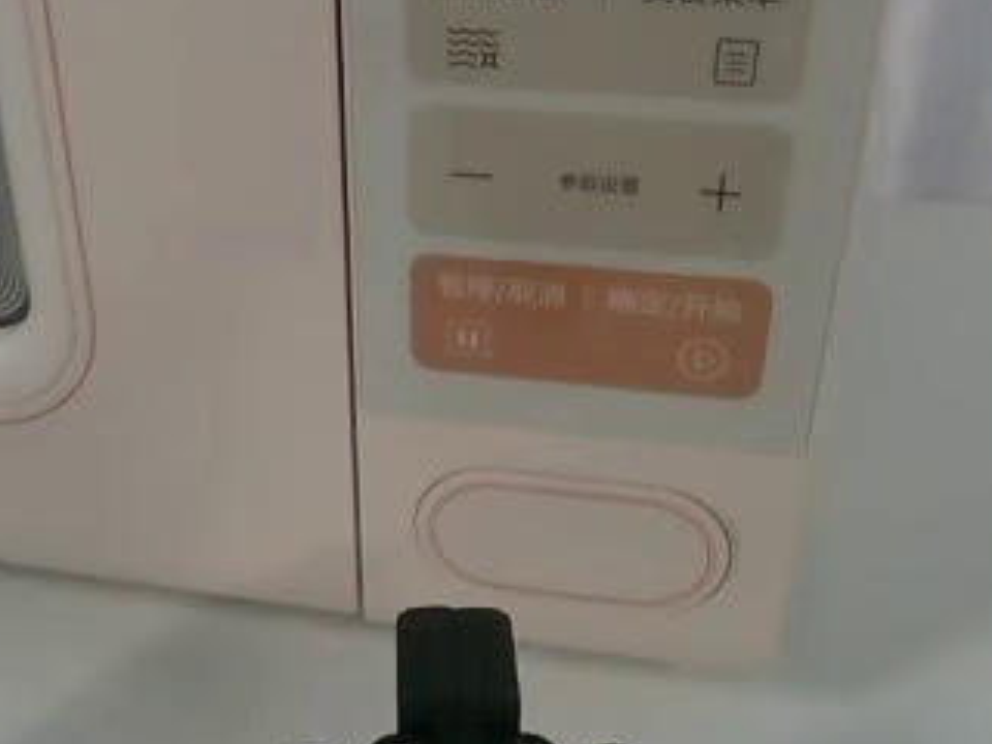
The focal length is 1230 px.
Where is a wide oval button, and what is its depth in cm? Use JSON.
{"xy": [578, 544], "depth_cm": 22.5}
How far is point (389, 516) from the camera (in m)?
0.231
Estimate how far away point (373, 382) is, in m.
0.217
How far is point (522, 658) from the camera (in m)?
0.253
